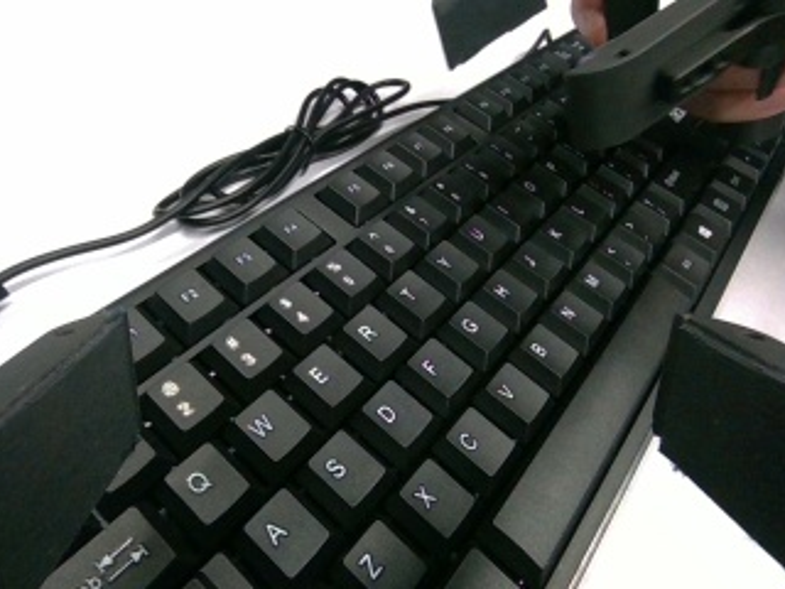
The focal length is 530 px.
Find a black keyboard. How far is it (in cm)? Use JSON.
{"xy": [401, 347], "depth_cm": 14.4}
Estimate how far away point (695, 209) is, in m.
0.208
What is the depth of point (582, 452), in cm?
13.5
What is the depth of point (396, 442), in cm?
12.7
